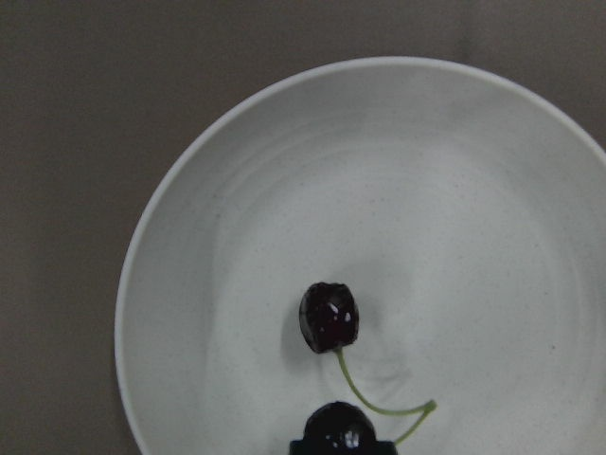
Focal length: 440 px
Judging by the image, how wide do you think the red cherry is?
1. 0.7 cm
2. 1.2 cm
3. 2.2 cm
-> 3
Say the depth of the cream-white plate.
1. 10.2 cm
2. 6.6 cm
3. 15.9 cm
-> 3
